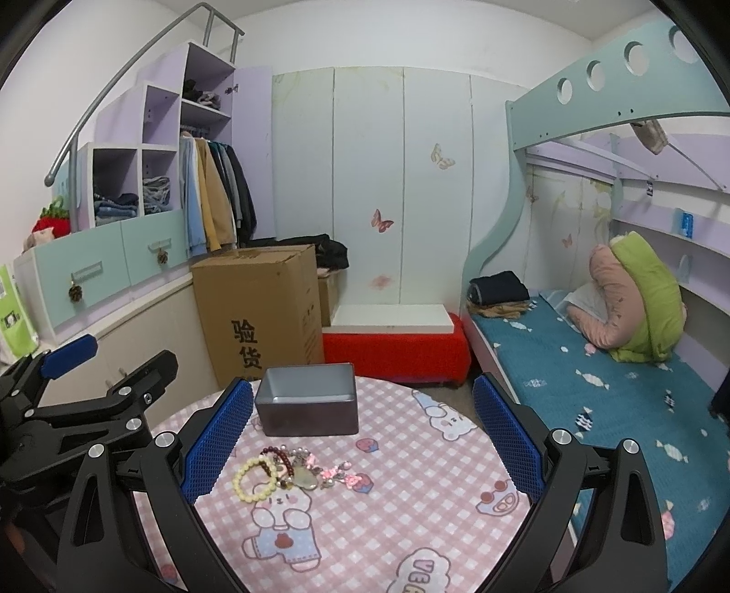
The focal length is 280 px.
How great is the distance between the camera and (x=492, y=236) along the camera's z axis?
58.88 inches

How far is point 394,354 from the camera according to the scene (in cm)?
143.7

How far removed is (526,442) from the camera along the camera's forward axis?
0.220 feet

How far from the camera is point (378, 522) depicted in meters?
0.247

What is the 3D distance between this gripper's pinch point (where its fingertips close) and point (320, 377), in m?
0.339

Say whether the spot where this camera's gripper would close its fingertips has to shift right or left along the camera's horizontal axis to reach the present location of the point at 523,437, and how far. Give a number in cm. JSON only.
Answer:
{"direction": "right", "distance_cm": 4.9}

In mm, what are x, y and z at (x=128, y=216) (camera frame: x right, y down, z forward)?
(-841, -317, 732)

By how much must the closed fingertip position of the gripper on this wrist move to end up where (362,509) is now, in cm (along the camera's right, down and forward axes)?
(0.2, 20.2, 13.5)

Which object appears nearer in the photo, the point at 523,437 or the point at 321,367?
the point at 523,437

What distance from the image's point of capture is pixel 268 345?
41.65 inches

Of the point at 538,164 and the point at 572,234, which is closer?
the point at 538,164

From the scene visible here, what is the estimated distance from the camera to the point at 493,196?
1.430 metres

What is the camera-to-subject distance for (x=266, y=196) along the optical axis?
1494 millimetres

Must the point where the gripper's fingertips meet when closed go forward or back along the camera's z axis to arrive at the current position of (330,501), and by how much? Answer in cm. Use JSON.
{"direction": "forward", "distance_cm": 14.6}

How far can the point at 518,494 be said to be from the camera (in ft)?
0.817

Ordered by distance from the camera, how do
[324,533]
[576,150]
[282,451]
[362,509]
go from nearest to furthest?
[324,533] → [362,509] → [282,451] → [576,150]

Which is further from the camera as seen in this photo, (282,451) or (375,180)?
(375,180)

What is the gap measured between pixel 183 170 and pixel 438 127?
4.403 feet

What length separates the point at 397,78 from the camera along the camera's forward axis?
1.232 meters

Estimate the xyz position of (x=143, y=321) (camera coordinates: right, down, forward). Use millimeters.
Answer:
(-729, 59, 748)

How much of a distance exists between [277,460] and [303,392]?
14.5 cm

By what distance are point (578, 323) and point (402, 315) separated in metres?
1.003

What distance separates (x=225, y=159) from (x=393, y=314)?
1.260 meters

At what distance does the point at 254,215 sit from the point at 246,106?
70.1cm

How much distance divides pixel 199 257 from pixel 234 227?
0.763ft

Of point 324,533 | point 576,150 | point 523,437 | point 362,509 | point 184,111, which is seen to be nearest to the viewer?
point 523,437

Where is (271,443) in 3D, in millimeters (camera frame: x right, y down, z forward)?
(-130, 205, 365)
